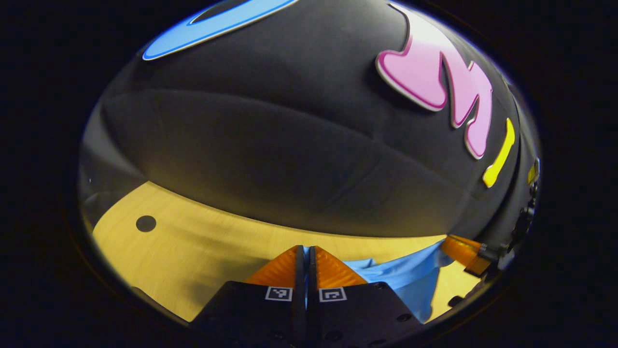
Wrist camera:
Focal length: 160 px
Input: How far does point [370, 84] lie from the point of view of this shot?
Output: Measured from the camera, point [370, 84] is 0.121 m away.
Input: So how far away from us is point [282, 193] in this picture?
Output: The range from the camera to point [282, 193] is 0.220 m.
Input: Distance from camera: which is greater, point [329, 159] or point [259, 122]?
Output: Of point [329, 159] and point [259, 122], the more remote from the camera is point [329, 159].
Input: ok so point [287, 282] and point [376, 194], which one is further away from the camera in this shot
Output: From the camera's viewpoint, the farther of point [287, 282] and point [376, 194] is point [376, 194].
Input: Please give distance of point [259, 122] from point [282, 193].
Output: distance from point [259, 122] to point [282, 193] is roughly 0.118 m
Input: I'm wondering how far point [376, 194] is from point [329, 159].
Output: Going straight from point [329, 159] to point [376, 194] covers 0.101 m.
